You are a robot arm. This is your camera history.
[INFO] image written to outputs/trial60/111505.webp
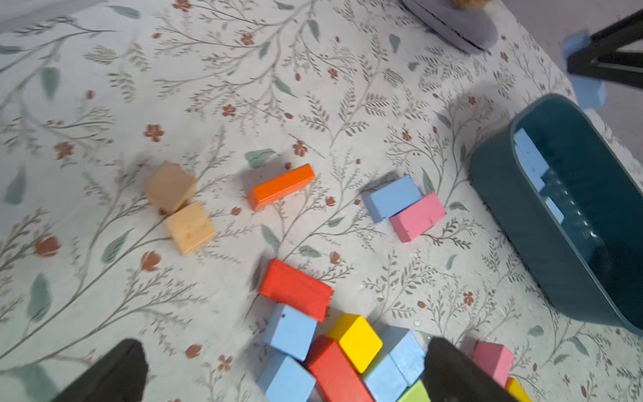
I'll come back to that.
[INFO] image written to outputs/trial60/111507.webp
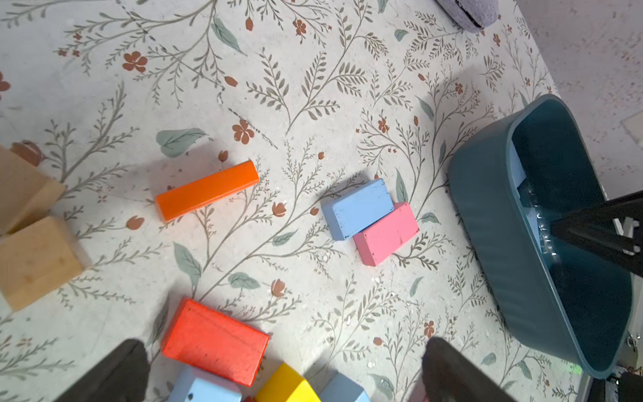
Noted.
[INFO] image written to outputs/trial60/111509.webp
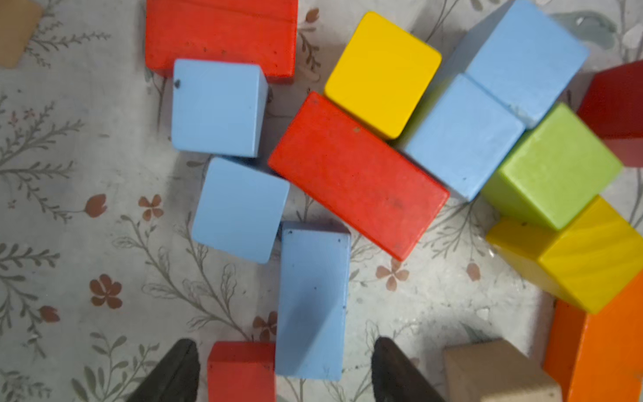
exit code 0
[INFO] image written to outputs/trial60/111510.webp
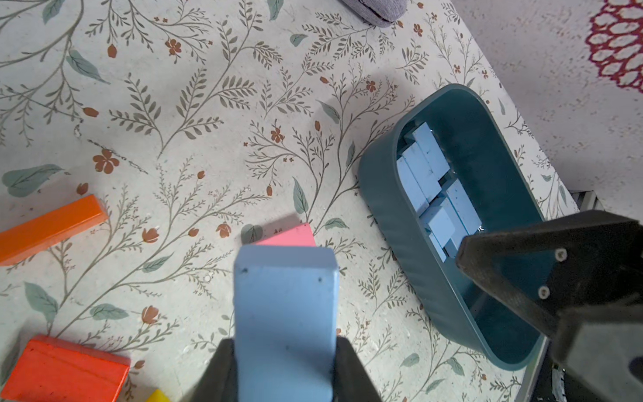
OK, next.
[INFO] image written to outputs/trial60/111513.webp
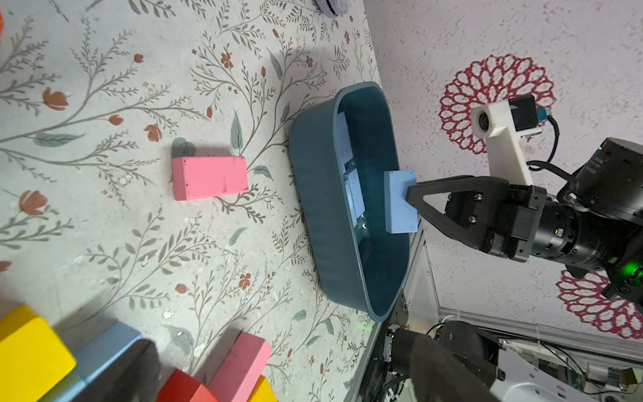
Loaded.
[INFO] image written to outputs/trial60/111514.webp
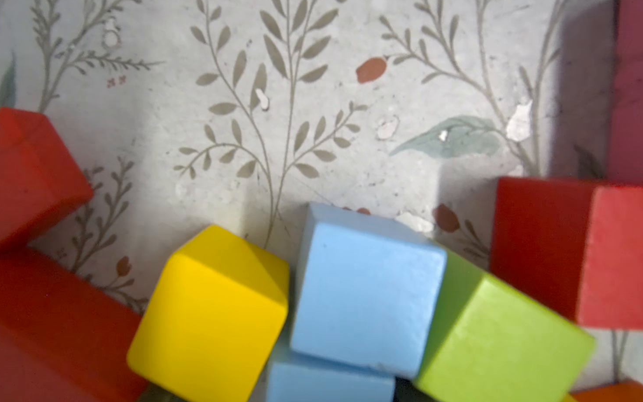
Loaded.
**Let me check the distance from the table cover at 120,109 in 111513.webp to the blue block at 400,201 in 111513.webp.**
about 259 mm

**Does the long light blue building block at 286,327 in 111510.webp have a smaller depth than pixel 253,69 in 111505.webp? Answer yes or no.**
yes

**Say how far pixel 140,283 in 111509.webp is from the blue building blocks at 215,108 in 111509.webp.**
about 82 mm

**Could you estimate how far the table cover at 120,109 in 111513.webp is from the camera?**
about 173 mm

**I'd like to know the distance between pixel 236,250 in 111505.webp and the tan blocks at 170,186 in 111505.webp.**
about 76 mm

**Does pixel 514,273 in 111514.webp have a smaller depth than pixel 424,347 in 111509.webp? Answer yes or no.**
yes

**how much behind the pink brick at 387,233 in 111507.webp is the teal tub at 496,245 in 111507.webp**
about 51 mm

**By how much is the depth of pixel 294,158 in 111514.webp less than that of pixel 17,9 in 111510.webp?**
81 mm

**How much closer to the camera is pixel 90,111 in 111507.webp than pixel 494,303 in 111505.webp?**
191 mm

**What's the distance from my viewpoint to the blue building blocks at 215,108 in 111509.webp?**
about 99 mm

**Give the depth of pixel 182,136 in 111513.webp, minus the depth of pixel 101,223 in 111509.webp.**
91 mm

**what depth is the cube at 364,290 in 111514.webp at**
about 70 mm

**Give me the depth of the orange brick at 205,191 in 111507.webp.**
about 171 mm

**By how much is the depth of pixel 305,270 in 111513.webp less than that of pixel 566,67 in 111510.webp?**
152 mm

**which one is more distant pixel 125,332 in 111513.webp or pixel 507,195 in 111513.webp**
pixel 507,195 in 111513.webp

